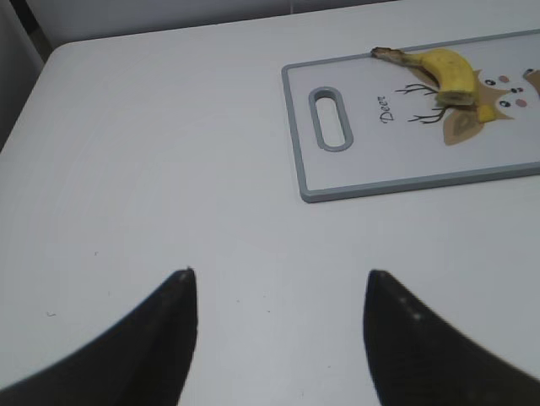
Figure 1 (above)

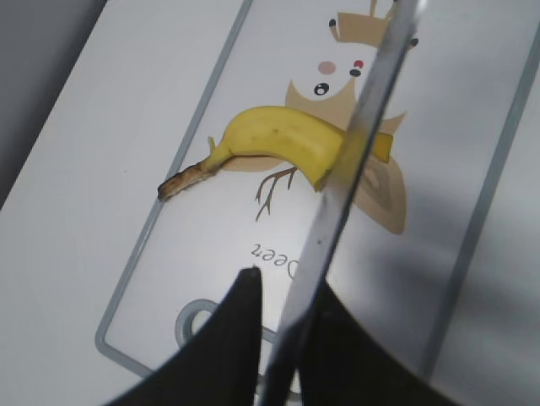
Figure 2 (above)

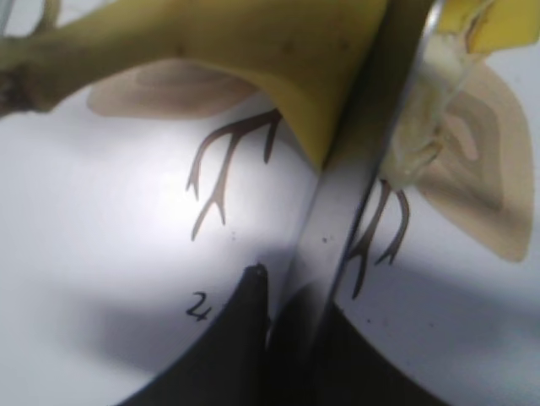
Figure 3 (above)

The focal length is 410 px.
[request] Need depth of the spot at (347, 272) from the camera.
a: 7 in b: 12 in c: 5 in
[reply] c
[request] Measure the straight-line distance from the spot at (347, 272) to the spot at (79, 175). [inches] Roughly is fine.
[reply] 3 in
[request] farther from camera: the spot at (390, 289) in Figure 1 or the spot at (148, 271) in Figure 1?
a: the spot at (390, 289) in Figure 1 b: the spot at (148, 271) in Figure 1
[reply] b
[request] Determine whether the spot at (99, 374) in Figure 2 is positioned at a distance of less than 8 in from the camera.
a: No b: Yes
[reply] a
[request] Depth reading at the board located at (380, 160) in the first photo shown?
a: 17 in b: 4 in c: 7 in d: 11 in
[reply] a
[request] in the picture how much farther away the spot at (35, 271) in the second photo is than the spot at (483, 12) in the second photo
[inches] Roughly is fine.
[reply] 2 in
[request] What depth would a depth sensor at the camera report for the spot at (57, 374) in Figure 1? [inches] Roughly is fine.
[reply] 3 in
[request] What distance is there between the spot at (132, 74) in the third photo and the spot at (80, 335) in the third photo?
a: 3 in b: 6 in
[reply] a
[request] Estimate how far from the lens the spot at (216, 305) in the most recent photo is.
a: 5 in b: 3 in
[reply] a
